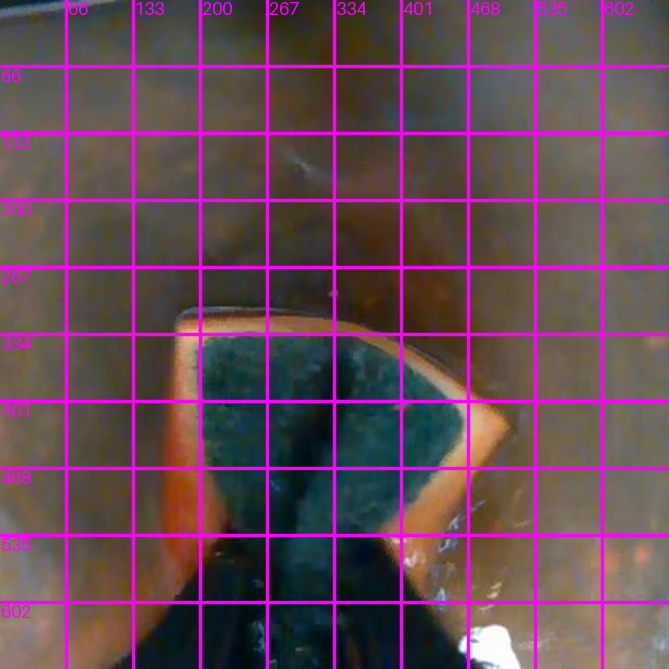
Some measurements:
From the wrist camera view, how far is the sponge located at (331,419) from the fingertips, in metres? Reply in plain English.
From the end effector fingertips to the sponge located at (331,419) it is 0.025 m.
